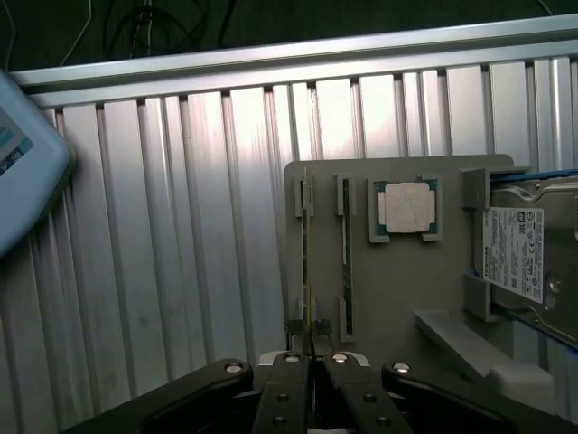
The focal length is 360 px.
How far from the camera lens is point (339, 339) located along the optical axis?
323 millimetres

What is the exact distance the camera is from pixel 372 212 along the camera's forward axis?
310 millimetres

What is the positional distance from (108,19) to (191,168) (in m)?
1.171

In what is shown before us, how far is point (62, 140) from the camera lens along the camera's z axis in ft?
1.007

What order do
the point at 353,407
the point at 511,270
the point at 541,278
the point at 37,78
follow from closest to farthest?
the point at 353,407 → the point at 541,278 → the point at 511,270 → the point at 37,78

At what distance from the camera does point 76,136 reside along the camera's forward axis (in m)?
0.334

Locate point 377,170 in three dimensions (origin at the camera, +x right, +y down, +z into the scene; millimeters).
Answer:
(80, -46, 319)

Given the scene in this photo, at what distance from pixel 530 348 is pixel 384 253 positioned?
17.1 cm

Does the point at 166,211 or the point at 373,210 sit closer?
the point at 373,210

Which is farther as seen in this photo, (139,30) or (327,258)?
(139,30)

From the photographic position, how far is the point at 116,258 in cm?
34.0

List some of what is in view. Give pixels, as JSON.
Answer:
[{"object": "ram", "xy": [307, 270]}]

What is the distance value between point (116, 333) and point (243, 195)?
0.182 meters

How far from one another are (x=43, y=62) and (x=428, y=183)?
1.411 m

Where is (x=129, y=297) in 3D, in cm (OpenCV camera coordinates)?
(-15.3, 7.4, 34.1)

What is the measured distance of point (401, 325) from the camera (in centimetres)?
32.7

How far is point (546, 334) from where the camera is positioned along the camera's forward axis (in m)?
0.233

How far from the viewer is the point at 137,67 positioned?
328 millimetres
